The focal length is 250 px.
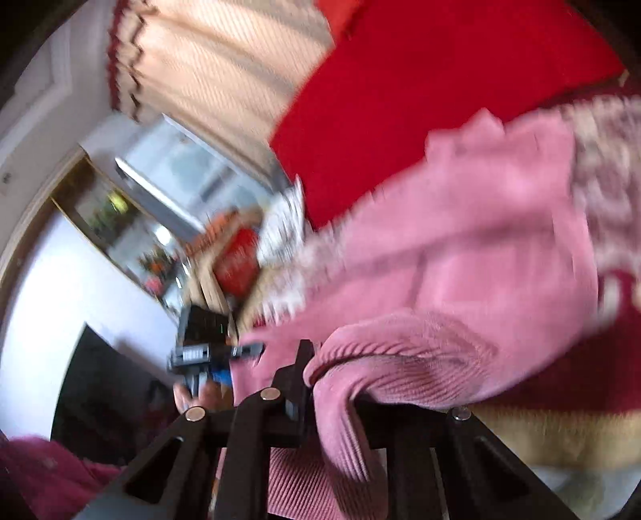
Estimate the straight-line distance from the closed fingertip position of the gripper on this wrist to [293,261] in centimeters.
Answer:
71.1

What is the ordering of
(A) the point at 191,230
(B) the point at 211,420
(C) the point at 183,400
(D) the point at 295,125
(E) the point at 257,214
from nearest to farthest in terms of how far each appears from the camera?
(B) the point at 211,420 → (C) the point at 183,400 → (D) the point at 295,125 → (E) the point at 257,214 → (A) the point at 191,230

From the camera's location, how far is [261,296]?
932 mm

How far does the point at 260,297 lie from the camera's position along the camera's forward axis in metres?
0.937

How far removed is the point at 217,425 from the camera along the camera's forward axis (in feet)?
0.242

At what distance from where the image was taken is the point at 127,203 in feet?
4.381

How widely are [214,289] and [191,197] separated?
76.9cm

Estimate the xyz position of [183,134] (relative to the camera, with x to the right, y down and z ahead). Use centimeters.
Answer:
(-97.3, -101.2, 125.6)

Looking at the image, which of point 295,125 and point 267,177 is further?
point 267,177

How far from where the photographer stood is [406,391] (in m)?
0.083

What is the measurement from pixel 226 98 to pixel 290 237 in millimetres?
959

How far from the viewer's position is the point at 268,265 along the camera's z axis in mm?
1091

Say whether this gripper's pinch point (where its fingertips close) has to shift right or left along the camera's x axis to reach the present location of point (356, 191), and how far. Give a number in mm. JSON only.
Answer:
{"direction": "right", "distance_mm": 98}

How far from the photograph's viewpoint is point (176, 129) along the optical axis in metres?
1.228

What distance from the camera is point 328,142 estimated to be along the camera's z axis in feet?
2.459

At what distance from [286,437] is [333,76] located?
89.2 cm

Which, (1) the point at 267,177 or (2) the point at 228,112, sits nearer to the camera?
(2) the point at 228,112

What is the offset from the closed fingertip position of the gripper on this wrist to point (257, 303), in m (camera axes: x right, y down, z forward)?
(-0.259, 0.046, 0.789)

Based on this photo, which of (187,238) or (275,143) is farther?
(187,238)

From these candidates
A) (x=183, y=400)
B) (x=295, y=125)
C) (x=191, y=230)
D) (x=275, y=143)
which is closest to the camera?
(x=183, y=400)

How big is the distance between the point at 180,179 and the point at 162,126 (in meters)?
0.490

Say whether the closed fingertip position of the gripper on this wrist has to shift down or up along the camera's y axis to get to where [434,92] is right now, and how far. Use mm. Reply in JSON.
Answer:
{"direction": "up", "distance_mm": 475}

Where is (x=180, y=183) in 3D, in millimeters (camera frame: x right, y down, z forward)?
(-924, -626, 1281)

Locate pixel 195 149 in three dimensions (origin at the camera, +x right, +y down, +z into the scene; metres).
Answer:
(-0.870, -0.886, 1.307)

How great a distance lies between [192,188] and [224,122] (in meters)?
0.464

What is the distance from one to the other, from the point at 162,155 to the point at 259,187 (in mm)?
739

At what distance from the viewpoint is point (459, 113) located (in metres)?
0.382
